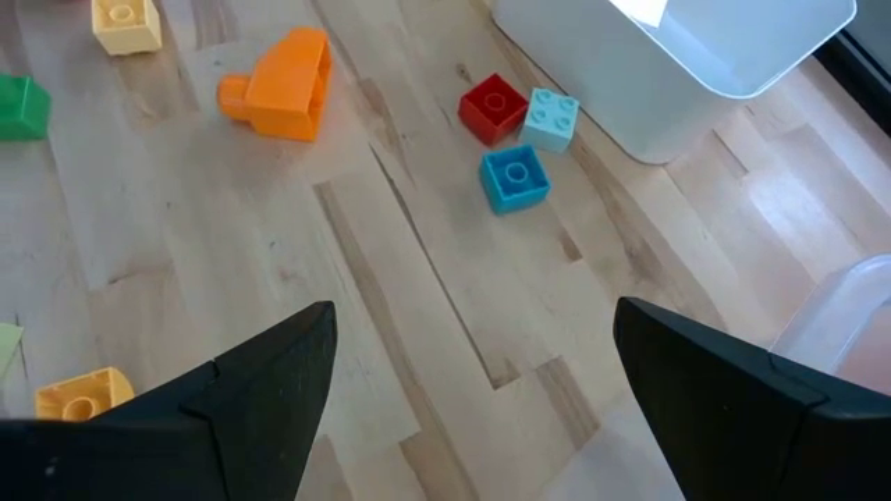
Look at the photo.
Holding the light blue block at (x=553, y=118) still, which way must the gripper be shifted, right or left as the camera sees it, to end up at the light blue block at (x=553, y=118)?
right

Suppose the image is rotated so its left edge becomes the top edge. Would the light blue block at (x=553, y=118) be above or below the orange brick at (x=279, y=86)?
below

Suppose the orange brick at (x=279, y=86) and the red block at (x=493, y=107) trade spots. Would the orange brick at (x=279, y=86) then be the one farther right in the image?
yes

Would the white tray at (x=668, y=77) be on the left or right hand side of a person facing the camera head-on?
left

